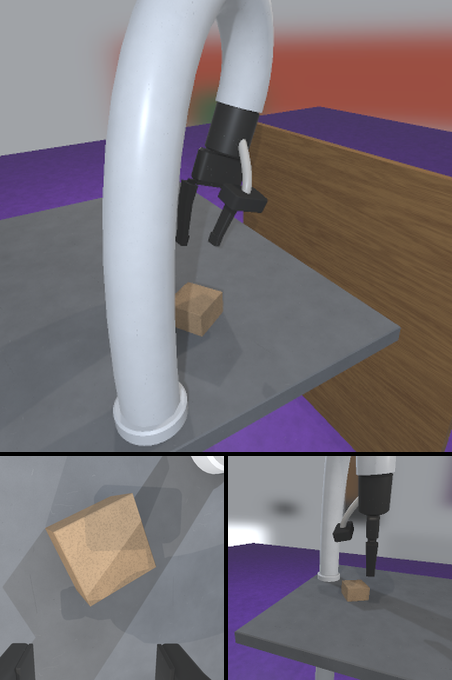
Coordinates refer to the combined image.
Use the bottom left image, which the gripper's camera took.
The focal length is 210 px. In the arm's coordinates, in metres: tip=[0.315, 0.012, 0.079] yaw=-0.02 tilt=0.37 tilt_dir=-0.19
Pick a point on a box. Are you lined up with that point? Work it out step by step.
Box: at (103, 547)
Where the gripper would land: (53, 588)
Gap right in the image ≈ 0.033 m
Gap up in the image ≈ 0.044 m
Image right, in the arm's axes = (cos(yaw), sin(yaw)) = (cos(-0.02), sin(-0.02)) = (1.000, -0.020)
Image up, in the arm's axes = (-sin(yaw), cos(yaw)) = (0.020, 1.000)
Move = gap right × image right + gap up × image up = 0.033 × (1.000, -0.020) + 0.044 × (0.020, 1.000) = (0.034, 0.043) m
Target = tip + move = (0.315, 0.012) + (0.034, 0.043) = (0.349, 0.055) m
Length of the move = √(0.034² + 0.043²) = 0.055 m
Lined up (within 0.02 m)? 0.055 ≥ 0.02, so no
